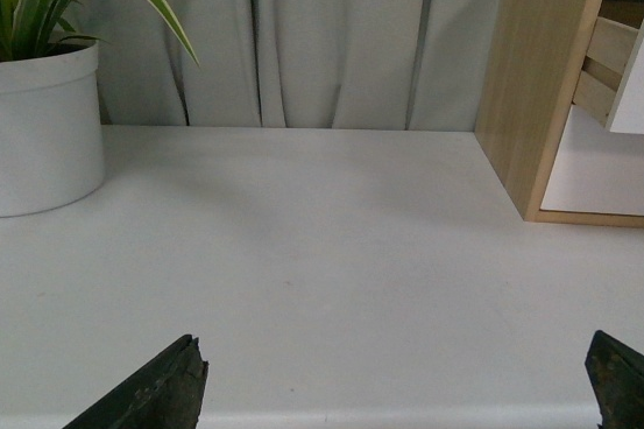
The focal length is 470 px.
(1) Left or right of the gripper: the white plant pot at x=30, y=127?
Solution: left
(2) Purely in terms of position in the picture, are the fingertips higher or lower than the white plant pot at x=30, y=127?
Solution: lower
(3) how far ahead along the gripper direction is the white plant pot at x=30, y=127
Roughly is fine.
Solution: 32 centimeters
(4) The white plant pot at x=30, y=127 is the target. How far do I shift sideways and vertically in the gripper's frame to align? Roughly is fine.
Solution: 28 centimeters left; 3 centimeters down
